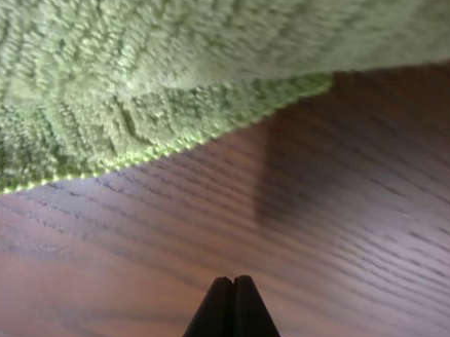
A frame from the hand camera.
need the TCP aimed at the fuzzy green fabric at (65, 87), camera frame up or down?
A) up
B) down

A

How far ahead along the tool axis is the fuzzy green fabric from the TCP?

0.009 m

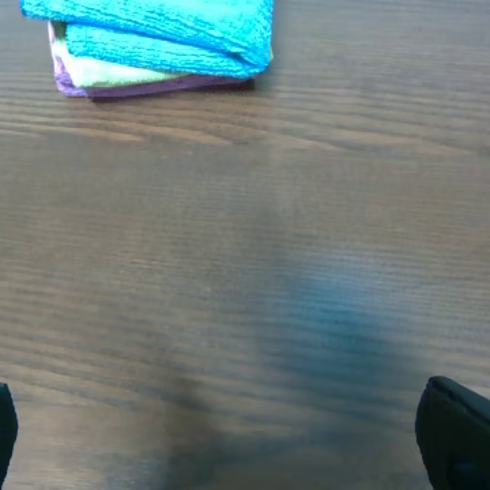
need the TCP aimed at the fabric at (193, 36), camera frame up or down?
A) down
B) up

B

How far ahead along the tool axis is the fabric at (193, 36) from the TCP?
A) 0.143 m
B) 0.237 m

B

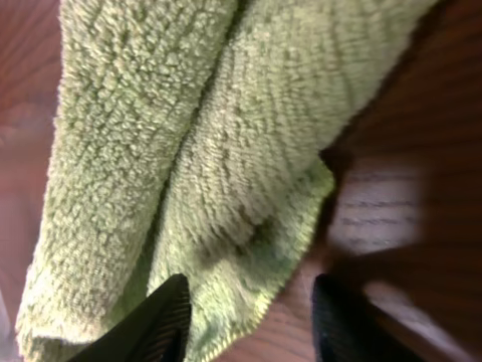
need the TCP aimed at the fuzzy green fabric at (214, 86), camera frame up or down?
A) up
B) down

A

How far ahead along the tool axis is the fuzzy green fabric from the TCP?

0.012 m

